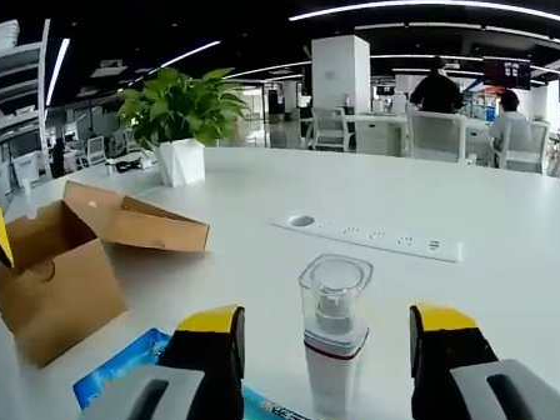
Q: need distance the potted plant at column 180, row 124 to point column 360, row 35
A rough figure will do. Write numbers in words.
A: Five thousand nine hundred thirty-six millimetres.
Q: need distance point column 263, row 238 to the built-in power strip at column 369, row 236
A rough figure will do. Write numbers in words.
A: One hundred fifty-eight millimetres.
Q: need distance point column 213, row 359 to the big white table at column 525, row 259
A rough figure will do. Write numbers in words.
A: Three hundred eighty-one millimetres.
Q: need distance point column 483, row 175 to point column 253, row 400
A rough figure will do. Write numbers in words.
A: Seven hundred seventy-two millimetres.
